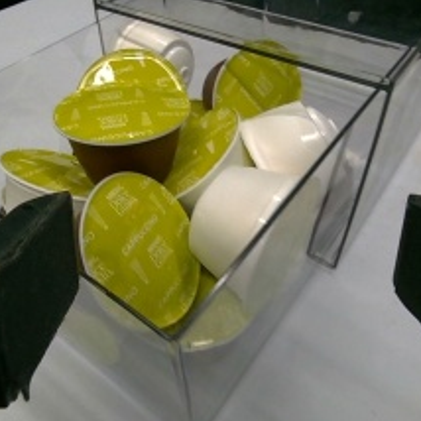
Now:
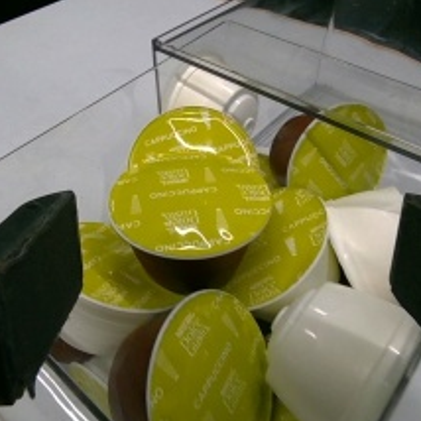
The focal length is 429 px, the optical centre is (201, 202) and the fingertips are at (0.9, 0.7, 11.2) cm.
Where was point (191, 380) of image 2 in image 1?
[120, 233]
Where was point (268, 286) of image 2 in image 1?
[191, 178]
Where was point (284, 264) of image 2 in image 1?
[204, 160]
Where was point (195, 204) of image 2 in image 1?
[125, 111]
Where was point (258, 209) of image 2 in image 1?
[178, 112]
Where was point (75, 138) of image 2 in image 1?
[27, 81]
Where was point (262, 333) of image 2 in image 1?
[187, 215]
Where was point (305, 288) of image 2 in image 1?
[218, 172]
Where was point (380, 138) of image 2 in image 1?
[286, 57]
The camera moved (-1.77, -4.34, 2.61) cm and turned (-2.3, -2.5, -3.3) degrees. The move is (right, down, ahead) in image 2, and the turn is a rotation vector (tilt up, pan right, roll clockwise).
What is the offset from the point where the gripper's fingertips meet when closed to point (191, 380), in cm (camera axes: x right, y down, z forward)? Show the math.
In image 1: (120, 233)
Lens distortion: small
With the camera's turn undone = (120, 233) rotated by (2.3, 2.5, 3.3) degrees = (138, 211)
Disparity in y = 211 - 380 = -169 px
Pixels from centre = 211 - 202 = 9 px
Depth = (focal length * move down - pixels from centre * move ahead) / disparity = (429 * (-4.34) - 9 * 2.61) / (-169) = (-1861.86 - 23.49) / (-169) = -1885.35 / (-169) = 11.2 cm
Right of the camera = (x - centre x) * depth / focal length = (191 - 201) * 11.2 / 429 = -0.3 cm
Down from the camera = (y - centre y) * depth / focal length = (380 - 202) * 11.2 / 429 = 4.6 cm
Offset = (right, down, depth) - fingertips = (-0.3, 4.6, 11.2) - (0.9, 0.7, 11.2) = (-1.2, 3.9, 0.0) cm
Between the fingers? no
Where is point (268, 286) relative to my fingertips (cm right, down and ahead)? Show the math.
In image 1: (191, 178)
Lens distortion: small
With the camera's turn undone = (191, 178) rotated by (2.3, 2.5, 3.3) degrees = (212, 161)
Disparity in y = 161 - 286 = -125 px
Pixels from centre = 161 - 202 = -41 px
Depth = (focal length * move down - pixels from centre * move ahead) / disparity = (429 * (-4.34) - (-41) * 2.61) / (-125) = (-1861.86 - (-107.01)) / (-125) = -1754.85 / (-125) = 14.0 cm
Right of the camera = (x - centre x) * depth / focal length = (268 - 201) * 14.0 / 429 = 2.2 cm
Down from the camera = (y - centre y) * depth / focal length = (286 - 202) * 14.0 / 429 = 2.7 cm
Offset = (right, down, depth) - fingertips = (2.2, 2.7, 14.0) - (0.9, 0.7, 11.2) = (1.3, 2.0, 2.8) cm
Between the fingers? no
